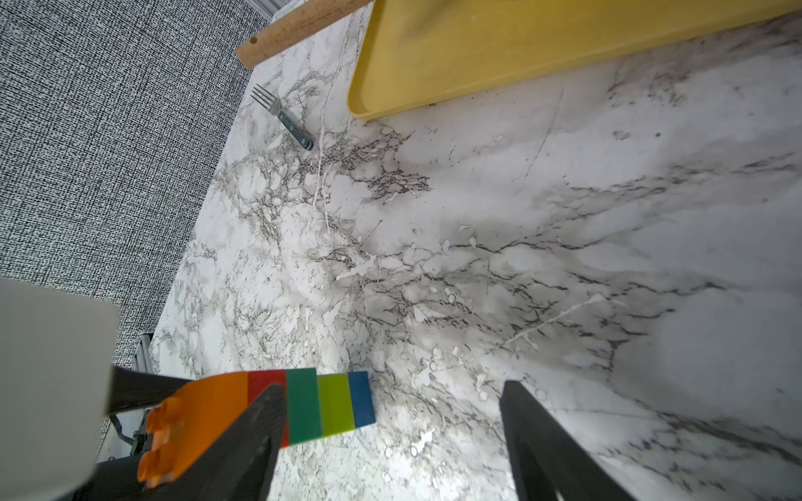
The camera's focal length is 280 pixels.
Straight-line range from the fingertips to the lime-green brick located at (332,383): 4 inches.
